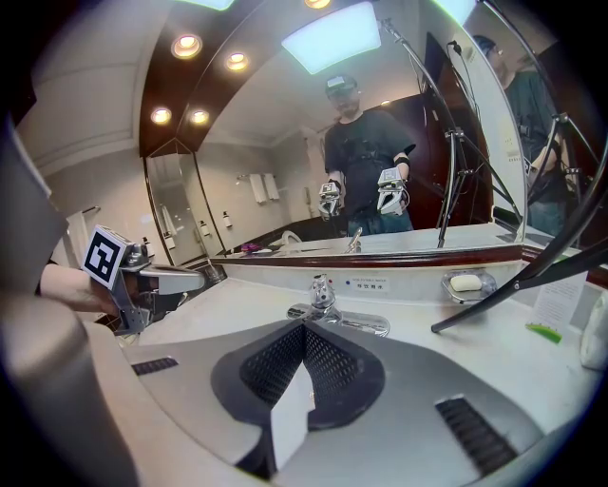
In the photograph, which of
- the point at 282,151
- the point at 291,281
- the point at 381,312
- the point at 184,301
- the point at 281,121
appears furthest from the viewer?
the point at 282,151

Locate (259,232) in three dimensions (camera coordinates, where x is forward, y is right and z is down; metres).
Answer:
(1.765, -0.575, -0.172)

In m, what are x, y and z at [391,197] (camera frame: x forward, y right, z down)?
(0.484, 0.330, -0.186)

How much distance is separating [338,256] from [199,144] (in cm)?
163.6

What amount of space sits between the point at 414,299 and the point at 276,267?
427 mm

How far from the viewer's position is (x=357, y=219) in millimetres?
873

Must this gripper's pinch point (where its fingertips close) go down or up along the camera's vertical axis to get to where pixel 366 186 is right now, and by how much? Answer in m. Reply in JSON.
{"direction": "up", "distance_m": 0.395}

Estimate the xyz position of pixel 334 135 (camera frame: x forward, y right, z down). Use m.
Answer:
(0.741, 0.181, -0.675)

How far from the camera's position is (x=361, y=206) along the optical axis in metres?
0.813

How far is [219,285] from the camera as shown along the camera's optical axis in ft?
2.478

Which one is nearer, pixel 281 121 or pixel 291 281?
pixel 291 281

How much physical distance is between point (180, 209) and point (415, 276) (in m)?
1.695

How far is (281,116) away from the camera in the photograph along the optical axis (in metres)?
1.423

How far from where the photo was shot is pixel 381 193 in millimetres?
503

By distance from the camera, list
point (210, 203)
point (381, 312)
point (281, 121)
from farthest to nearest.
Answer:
point (281, 121) → point (210, 203) → point (381, 312)

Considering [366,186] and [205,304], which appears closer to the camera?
[205,304]

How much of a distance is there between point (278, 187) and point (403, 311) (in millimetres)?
2101

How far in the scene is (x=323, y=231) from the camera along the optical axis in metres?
2.018

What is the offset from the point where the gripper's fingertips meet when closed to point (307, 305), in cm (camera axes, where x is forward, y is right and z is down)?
(30.0, 1.3, 12.3)

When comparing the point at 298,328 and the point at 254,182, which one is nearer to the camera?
the point at 298,328

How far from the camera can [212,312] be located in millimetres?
495

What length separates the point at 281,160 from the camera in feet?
6.221

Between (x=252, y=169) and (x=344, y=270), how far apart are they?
6.095ft

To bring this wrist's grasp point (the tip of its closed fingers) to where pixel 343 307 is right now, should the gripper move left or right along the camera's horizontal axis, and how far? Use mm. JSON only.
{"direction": "right", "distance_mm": 108}

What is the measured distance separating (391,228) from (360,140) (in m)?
0.541

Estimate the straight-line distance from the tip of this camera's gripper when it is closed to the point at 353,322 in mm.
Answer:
255

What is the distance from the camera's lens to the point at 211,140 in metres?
1.229
